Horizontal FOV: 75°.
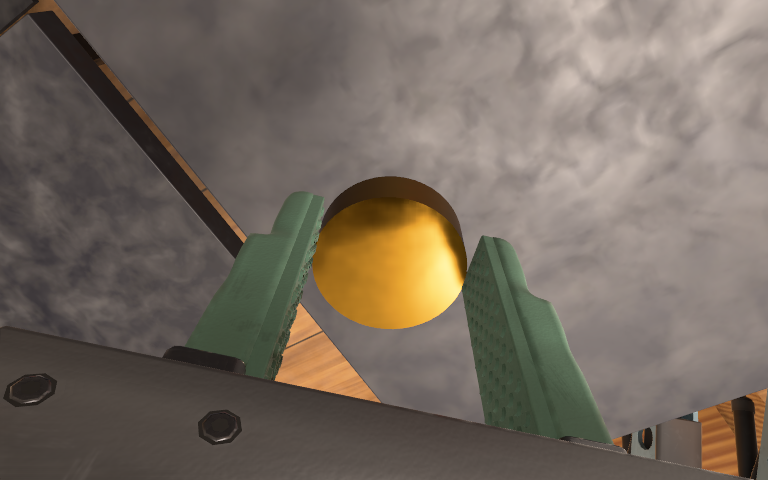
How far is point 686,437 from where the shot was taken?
70.0cm

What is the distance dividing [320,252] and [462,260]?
4.4 centimetres

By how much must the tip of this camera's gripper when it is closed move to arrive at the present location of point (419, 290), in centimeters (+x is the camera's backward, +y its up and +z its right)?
(-0.7, -1.5, 0.8)

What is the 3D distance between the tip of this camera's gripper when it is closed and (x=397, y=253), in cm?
0.3

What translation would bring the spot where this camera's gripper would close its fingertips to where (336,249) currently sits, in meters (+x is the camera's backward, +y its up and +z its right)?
(0.000, -0.002, -0.018)

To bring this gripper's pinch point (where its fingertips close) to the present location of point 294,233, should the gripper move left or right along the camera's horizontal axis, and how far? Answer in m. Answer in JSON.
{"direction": "left", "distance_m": 0.026}

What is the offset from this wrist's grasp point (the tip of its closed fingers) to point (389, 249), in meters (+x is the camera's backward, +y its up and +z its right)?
(0.000, -0.002, -0.002)

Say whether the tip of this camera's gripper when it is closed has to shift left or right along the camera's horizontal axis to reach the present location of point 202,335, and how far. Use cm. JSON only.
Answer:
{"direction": "left", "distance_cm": 3.5}

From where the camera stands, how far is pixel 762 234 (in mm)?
323

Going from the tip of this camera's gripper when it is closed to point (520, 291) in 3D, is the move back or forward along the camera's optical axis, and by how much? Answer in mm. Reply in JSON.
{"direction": "back", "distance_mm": 28}

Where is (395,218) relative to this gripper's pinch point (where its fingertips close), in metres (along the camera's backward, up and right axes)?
(0.005, 0.007, 0.000)

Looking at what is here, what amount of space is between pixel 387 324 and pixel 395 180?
48 mm

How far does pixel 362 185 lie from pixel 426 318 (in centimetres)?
4.8

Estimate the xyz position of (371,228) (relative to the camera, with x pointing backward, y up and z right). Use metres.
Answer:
(-0.149, 0.003, -0.004)

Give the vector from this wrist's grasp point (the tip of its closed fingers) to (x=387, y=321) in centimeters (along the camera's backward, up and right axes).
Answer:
(-1.3, -2.6, -0.3)

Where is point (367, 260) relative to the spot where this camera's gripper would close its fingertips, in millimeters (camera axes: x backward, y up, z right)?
(-2, -5, -9)

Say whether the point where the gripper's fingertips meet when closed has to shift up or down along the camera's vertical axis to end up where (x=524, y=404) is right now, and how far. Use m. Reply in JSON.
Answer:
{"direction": "down", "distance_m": 0.030}

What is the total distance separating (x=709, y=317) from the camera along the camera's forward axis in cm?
35.6

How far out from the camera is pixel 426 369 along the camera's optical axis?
388mm

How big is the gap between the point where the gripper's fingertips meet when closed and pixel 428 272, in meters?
0.01
